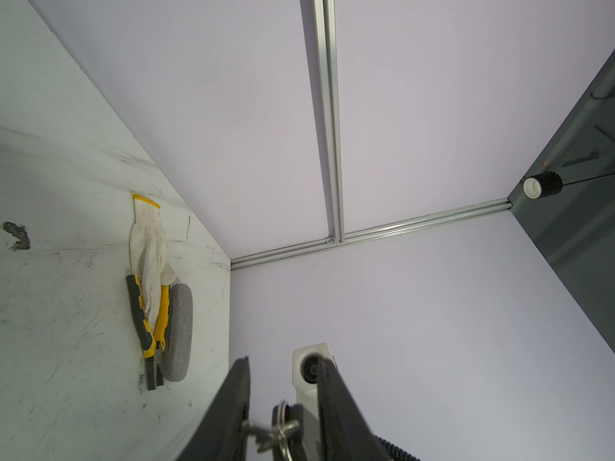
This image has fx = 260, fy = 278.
(1) How far from the camera would you say the key at (275, 433) is?
Solution: about 0.103 m
(2) How far from the camera would you say the surface at (460, 305) is?
Solution: about 0.783 m
(3) How far from the camera would you say the surface at (306, 397) is?
Solution: about 0.199 m
(4) How far from the camera would you say the surface at (130, 359) is?
Solution: about 0.367 m
(5) How far from the camera would you say the surface at (134, 282) is?
Solution: about 0.388 m
